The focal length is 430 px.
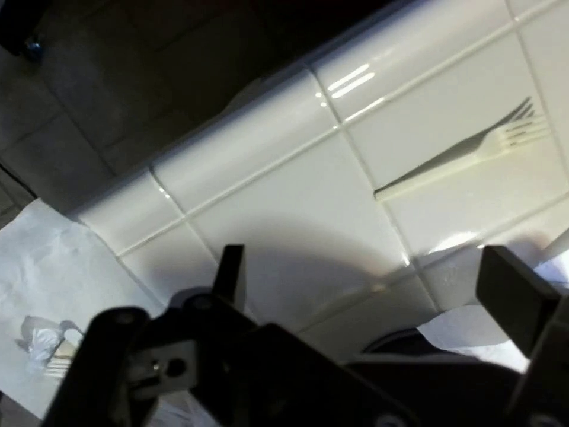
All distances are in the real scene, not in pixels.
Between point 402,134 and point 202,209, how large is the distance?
7.11 inches

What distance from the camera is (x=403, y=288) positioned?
1.359 feet

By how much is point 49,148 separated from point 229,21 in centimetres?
64.2

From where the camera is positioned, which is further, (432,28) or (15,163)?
(15,163)

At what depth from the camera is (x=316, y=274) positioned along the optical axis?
1.324ft

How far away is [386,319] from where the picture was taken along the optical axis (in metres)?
0.424

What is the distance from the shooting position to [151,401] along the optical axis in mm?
112

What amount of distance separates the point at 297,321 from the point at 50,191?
3.808 feet

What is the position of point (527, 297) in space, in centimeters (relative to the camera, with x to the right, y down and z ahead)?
(7.2, 2.5, 13.0)

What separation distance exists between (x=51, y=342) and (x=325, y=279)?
25.8 centimetres

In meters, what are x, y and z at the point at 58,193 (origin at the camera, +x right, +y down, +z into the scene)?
(-0.685, -0.062, 1.314)

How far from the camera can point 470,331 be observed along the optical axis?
41.0 cm

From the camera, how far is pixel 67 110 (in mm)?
1241

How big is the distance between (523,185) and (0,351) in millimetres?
494

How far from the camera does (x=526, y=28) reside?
34.4 centimetres

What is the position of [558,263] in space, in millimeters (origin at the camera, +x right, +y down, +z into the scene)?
(253, 46, 406)

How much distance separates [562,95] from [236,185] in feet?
0.921

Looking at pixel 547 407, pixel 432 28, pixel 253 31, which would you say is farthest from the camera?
pixel 253 31

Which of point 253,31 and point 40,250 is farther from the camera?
point 253,31

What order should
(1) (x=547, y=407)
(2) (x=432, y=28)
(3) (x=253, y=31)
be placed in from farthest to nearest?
(3) (x=253, y=31) → (2) (x=432, y=28) → (1) (x=547, y=407)

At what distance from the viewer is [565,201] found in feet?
1.297

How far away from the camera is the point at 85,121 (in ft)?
4.113

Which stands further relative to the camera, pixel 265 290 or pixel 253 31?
pixel 253 31
